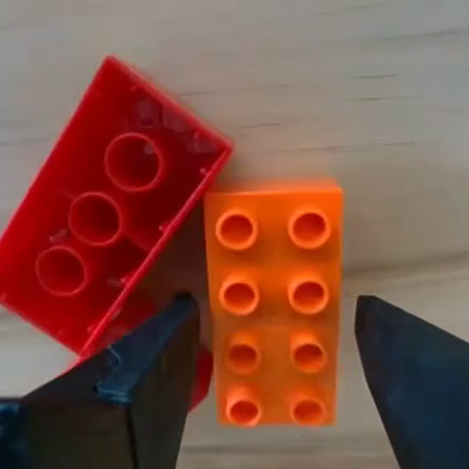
(1) Looking at the picture, what's the actual width of the orange block at (272, 226) in cm? Leave out the unit.
Solution: 2.9
(2) Estimate the distance that separates the orange block at (272, 226) and the red block at (130, 168). Answer in cm. Leave out the unit.
Solution: 3.6
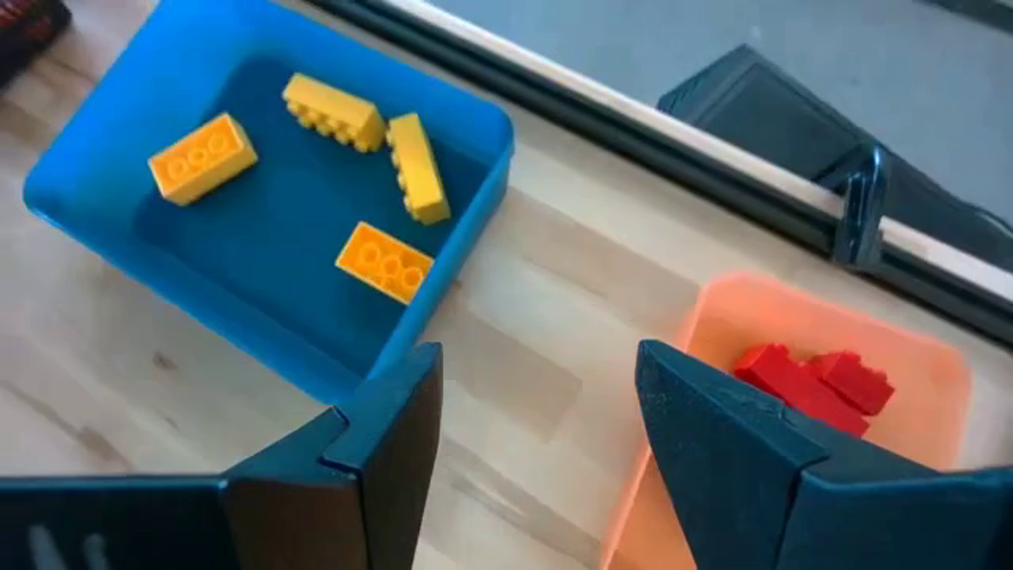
(3) Estimate the distance that separates the blue tray at (233, 254) and the orange tray at (751, 311). Answer in cm. Leave out the unit.
Solution: 33.9
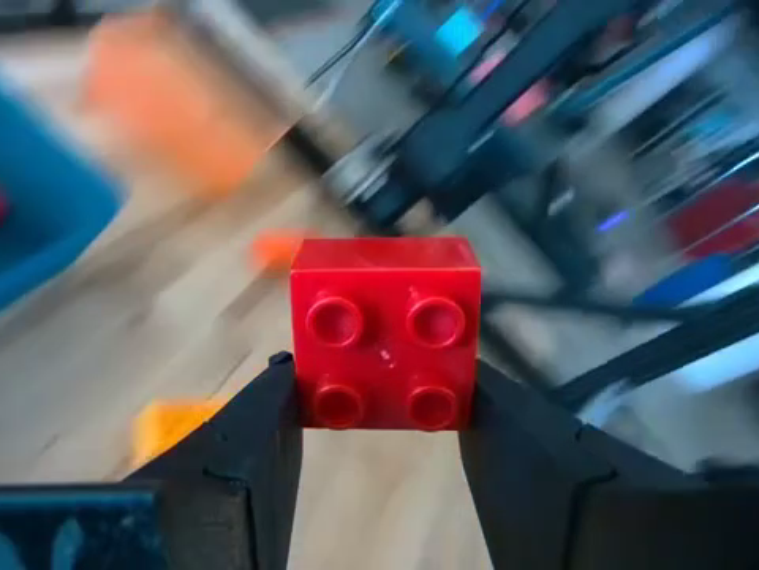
(4) Estimate the distance that separates the orange block at (190, 116) and the red block at (383, 290). Answer in cm. Leave out the unit.
Solution: 44.4
